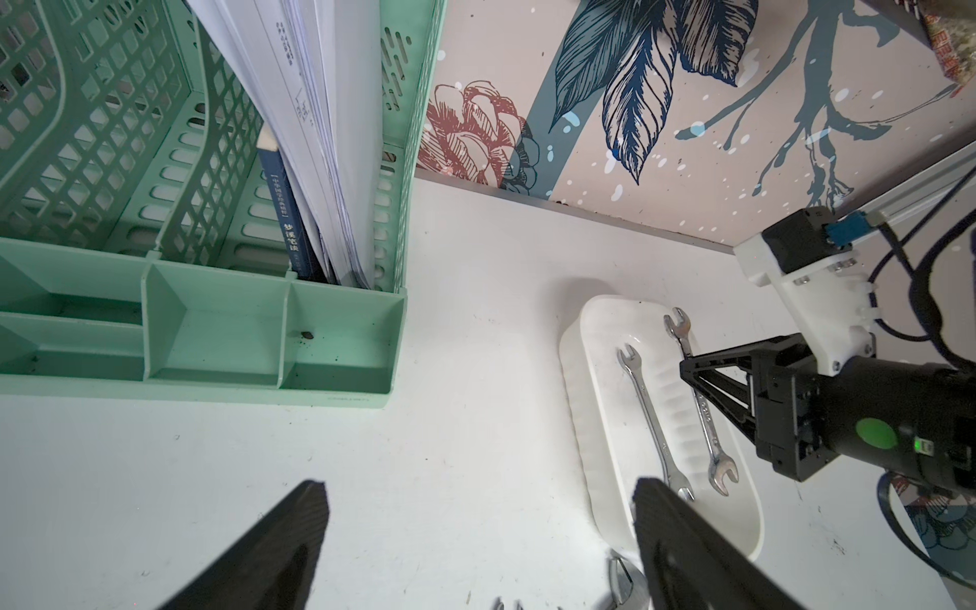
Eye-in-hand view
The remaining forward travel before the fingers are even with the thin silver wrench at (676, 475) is 0.194 m.
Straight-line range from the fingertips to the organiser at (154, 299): 0.259 m.
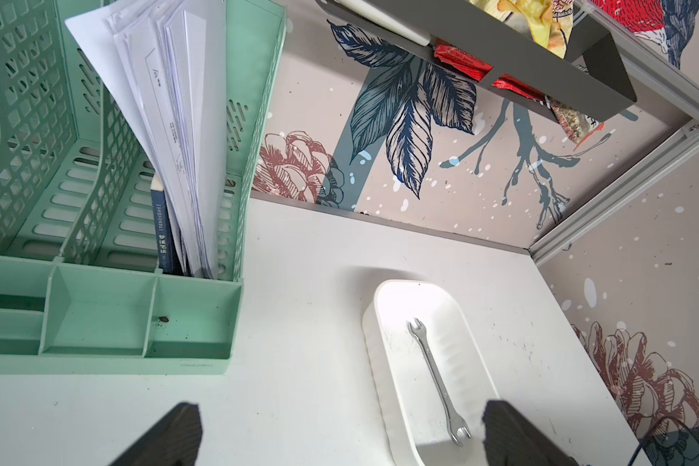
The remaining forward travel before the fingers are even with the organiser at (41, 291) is 0.184 m.
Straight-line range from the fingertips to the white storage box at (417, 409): 0.397 m.
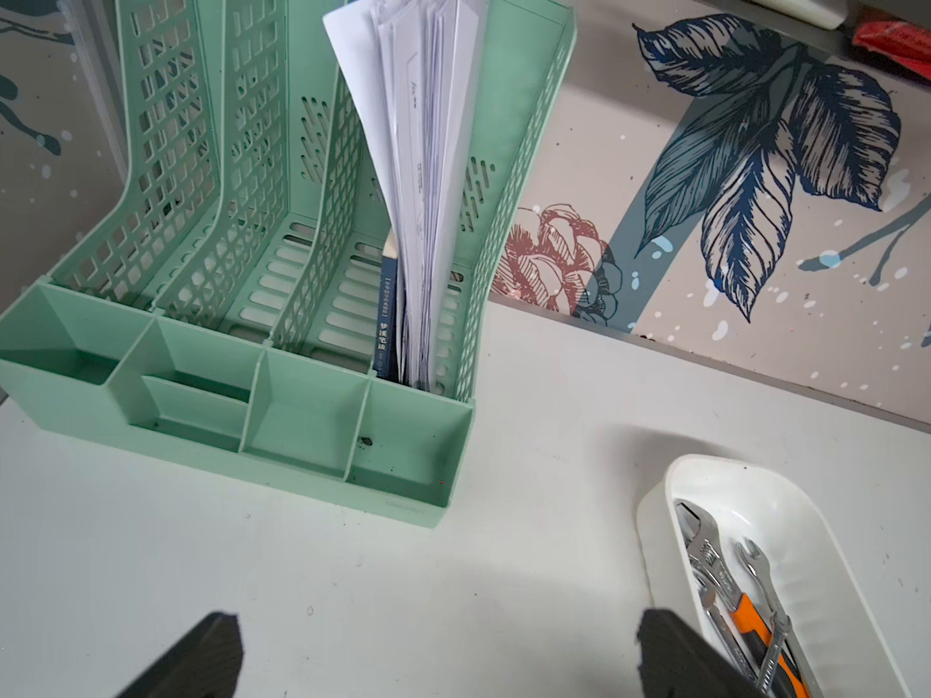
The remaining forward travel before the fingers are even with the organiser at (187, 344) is 0.250 m.
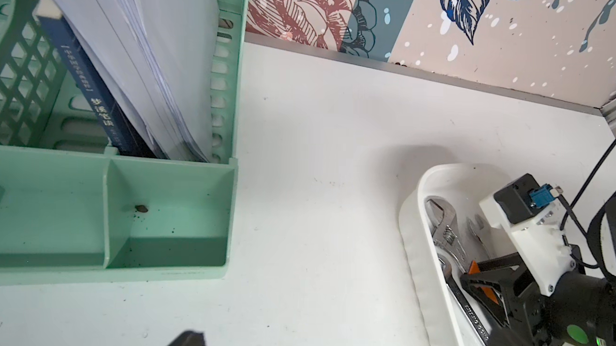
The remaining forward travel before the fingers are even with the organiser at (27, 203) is 0.138 m.
